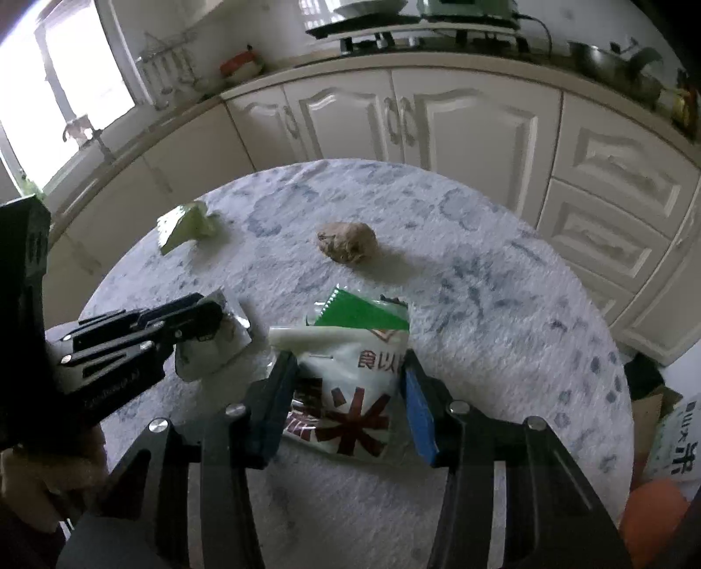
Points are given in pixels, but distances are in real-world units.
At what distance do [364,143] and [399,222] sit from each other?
0.606 m

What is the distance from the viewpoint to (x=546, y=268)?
0.128 meters

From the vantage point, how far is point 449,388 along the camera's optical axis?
0.350 feet

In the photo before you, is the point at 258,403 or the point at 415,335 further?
the point at 415,335

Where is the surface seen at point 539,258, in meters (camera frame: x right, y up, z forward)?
(0.120, 0.018, 0.134)

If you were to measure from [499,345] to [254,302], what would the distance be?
14.2cm

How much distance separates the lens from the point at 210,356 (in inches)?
5.43

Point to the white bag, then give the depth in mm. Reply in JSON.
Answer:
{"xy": [346, 390], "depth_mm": 103}

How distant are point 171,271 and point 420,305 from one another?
0.704 ft

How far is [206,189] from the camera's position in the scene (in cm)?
94.0

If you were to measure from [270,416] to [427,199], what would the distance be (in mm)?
175

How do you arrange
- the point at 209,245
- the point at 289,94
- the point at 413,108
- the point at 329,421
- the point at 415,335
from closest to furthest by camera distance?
1. the point at 329,421
2. the point at 415,335
3. the point at 209,245
4. the point at 413,108
5. the point at 289,94

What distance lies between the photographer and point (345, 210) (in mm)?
200

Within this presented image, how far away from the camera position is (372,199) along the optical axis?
7.92 inches

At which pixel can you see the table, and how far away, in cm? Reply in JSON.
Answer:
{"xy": [504, 315], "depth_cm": 12.0}

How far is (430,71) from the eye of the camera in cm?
40.4

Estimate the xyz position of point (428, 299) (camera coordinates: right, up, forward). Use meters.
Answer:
(0.044, -0.007, 0.137)

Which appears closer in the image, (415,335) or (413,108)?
(415,335)

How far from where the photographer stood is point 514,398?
95 millimetres
